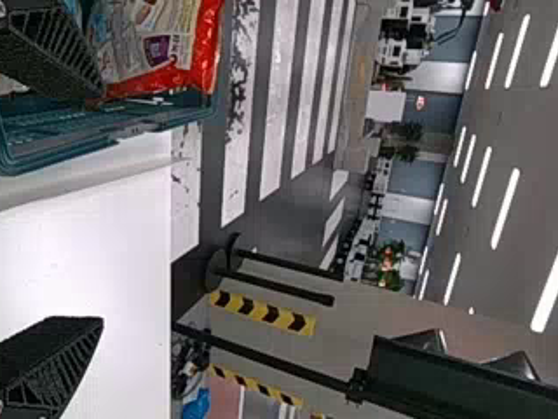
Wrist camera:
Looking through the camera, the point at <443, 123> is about 14.4 m away.
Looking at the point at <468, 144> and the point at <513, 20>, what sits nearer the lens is the point at <513, 20>.
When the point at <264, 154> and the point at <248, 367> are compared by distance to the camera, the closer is the point at <248, 367>.
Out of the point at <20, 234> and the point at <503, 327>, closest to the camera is the point at <20, 234>.
